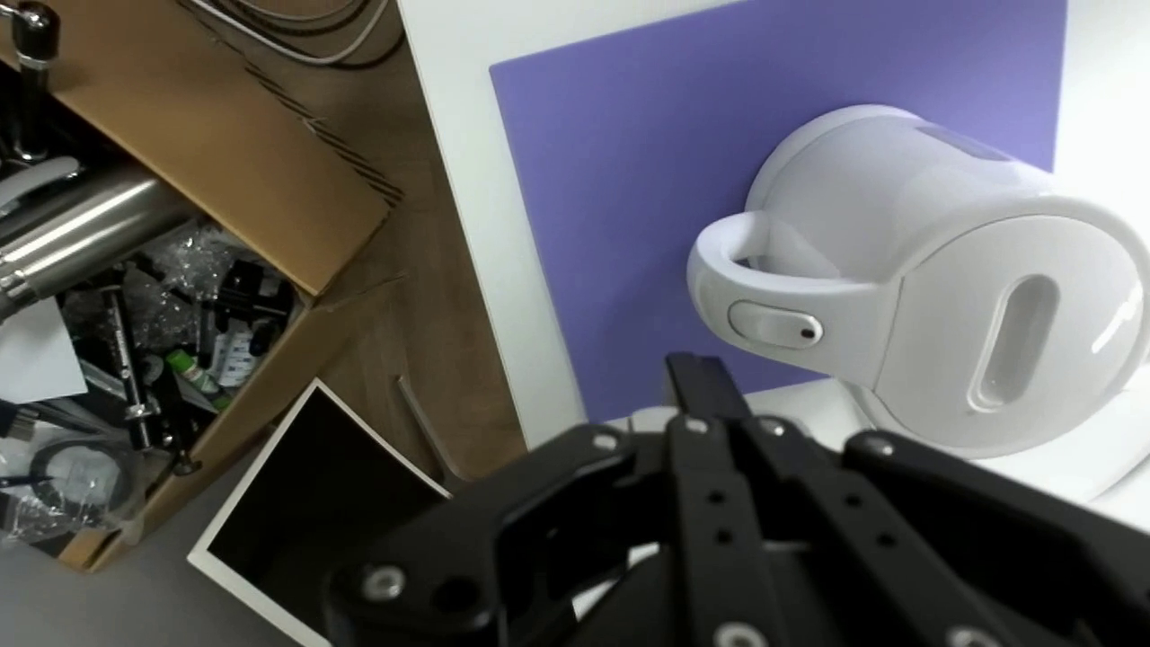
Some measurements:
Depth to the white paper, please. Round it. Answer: Approximately 76 cm.
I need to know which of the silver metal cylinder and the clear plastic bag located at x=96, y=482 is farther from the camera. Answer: The clear plastic bag.
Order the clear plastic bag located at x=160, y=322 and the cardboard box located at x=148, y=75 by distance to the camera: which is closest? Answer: The cardboard box.
